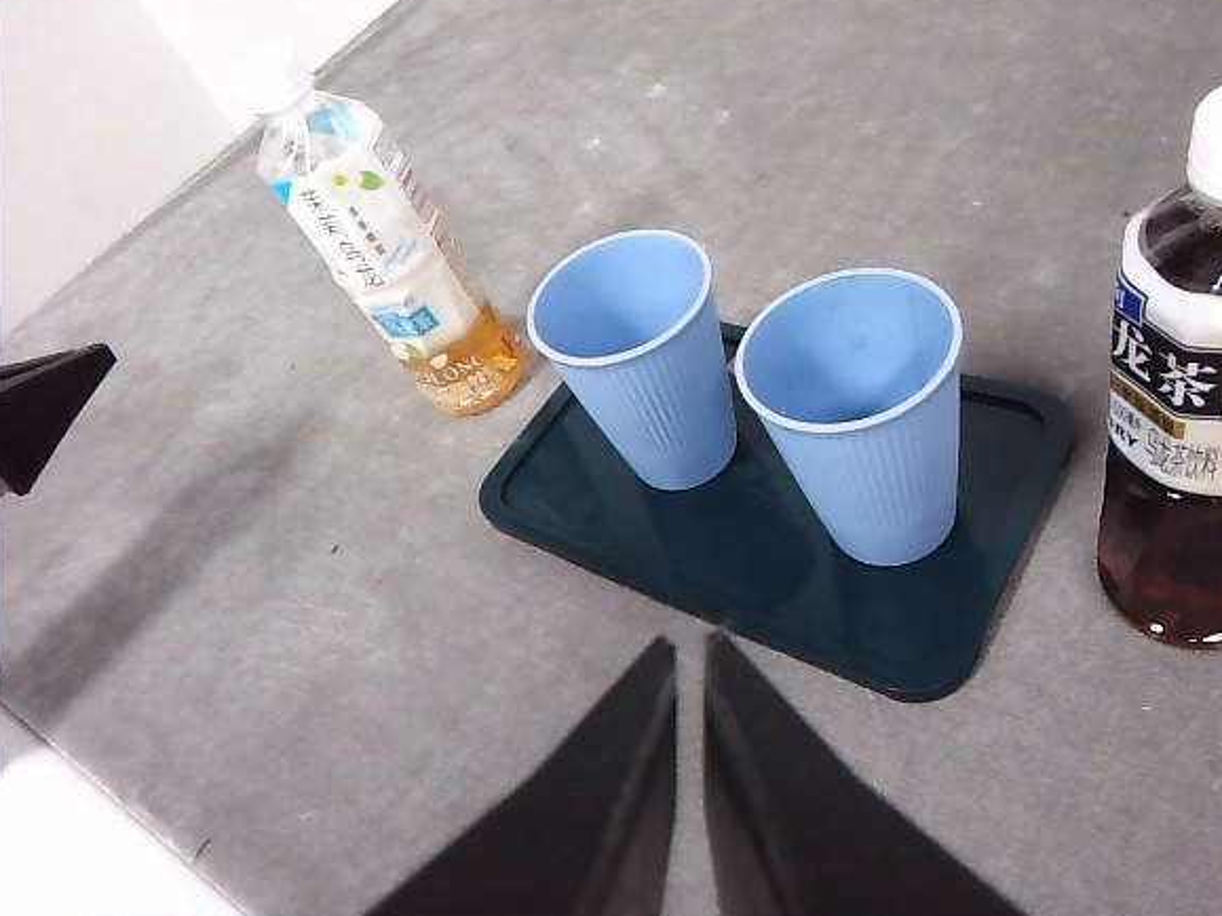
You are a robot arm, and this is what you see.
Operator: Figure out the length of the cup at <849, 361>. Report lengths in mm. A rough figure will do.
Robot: 116 millimeters.
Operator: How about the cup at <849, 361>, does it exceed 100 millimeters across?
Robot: No.
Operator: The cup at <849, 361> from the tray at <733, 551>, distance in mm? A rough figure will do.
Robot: 103 millimeters.
